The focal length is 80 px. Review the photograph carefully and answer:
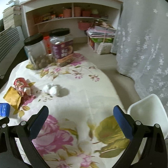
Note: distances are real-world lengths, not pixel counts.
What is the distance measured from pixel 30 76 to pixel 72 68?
20.6cm

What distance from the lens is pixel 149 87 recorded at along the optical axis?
410 mm

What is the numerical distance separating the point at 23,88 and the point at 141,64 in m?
0.750

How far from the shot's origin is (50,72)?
13.08 inches

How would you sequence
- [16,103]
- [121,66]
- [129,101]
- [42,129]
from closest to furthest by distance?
1. [42,129]
2. [16,103]
3. [129,101]
4. [121,66]

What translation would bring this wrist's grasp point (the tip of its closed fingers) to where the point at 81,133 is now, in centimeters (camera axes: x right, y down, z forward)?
(-0.3, 9.7, 6.0)

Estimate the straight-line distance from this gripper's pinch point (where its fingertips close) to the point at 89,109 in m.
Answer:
0.115

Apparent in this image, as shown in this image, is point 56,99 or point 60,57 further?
point 60,57

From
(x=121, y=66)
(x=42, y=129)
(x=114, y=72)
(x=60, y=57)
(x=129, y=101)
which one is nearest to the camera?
(x=42, y=129)

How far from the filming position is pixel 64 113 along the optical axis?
0.223 meters

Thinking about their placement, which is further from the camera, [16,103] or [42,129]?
[16,103]

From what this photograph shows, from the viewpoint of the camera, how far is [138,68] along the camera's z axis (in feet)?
1.783

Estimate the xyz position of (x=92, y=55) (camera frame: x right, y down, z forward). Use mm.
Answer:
(103, -340, 916)

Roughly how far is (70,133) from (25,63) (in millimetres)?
454

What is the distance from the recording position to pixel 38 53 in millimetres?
287

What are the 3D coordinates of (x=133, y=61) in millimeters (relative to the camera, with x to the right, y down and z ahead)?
(404, -183, 546)

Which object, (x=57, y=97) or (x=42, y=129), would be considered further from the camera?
(x=57, y=97)

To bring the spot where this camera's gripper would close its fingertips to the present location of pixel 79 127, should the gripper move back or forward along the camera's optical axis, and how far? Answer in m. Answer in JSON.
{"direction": "forward", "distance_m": 0.071}

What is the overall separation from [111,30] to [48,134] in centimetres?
105.6

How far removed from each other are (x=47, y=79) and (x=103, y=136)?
11.38 inches

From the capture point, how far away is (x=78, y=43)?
3.738ft

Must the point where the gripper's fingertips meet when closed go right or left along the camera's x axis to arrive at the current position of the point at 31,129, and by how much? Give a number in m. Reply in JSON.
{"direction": "left", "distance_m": 0.051}

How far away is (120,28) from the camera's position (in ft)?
2.039

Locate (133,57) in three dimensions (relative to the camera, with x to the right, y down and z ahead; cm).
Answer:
(39.6, -20.7, 51.9)

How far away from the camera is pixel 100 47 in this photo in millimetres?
857

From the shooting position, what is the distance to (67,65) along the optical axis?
1.206 feet

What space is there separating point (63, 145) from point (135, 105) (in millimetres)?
273
